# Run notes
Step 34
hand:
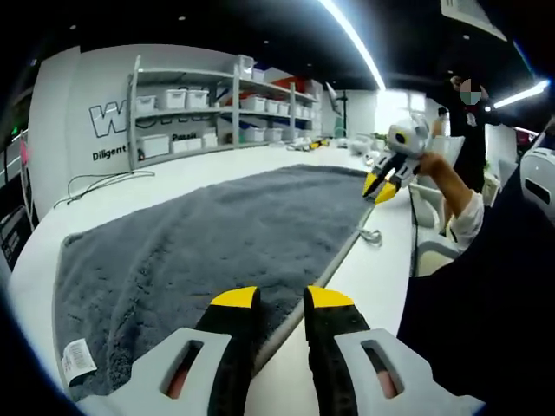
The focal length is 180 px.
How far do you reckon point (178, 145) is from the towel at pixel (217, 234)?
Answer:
249.3 cm.
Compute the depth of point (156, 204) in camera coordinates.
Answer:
30.8 cm.
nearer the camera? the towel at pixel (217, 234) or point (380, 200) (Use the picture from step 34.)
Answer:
The towel at pixel (217, 234).
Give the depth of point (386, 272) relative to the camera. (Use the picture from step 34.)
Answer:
15.2 cm.
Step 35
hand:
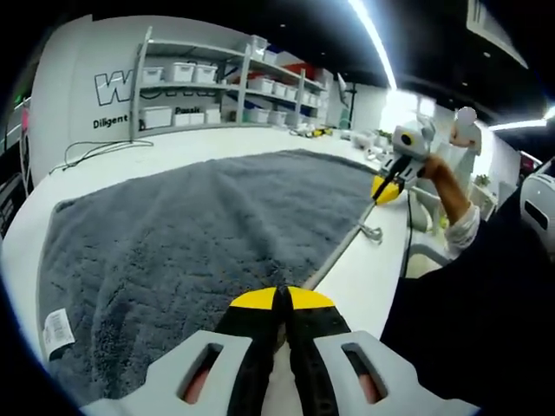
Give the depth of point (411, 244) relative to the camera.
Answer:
35.0 cm.
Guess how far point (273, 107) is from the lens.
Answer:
369.8 cm.
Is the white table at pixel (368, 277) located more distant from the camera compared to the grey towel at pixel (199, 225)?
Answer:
No.
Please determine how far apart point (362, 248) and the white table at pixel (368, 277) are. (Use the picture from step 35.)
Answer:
4.3 cm.
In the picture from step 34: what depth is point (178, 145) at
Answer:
213.0 cm.
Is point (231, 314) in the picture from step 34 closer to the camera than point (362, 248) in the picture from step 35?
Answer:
Yes.
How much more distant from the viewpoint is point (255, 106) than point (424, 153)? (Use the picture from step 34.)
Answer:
248.5 cm.
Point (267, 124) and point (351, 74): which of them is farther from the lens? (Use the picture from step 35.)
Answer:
Point (351, 74).
